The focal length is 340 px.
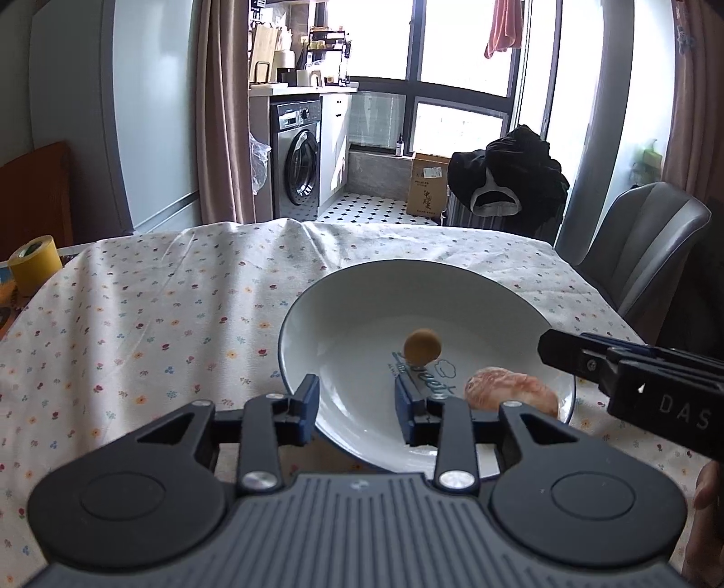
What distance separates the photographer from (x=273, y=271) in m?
0.342

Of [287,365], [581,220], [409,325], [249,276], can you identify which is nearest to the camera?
[287,365]

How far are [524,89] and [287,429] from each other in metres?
2.604

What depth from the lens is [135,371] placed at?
214 mm

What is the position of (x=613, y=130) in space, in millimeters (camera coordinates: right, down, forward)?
(882, -592, 793)

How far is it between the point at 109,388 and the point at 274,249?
9.64 inches

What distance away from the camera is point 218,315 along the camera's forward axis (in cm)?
27.0

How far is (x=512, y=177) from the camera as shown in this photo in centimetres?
98.7

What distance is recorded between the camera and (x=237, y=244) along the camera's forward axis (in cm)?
35.7

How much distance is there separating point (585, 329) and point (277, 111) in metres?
1.510

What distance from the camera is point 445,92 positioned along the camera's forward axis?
2182mm

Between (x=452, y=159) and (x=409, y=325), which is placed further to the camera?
(x=452, y=159)

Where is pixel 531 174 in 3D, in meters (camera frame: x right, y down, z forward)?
(0.577, -0.422, 0.951)

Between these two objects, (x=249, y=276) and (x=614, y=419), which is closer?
(x=614, y=419)

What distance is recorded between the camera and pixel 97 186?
0.679 meters

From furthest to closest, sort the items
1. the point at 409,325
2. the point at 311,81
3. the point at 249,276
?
the point at 311,81 > the point at 249,276 > the point at 409,325

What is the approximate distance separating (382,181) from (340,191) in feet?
1.140

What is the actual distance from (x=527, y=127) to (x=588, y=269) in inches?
22.25

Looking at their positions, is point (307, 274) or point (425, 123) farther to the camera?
point (425, 123)

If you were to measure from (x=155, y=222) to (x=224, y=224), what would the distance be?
0.607 metres

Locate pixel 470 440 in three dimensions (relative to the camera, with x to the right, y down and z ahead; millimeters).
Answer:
(27, 34, 73)

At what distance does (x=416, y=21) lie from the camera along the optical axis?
1865 millimetres

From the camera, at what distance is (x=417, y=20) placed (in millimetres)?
1857
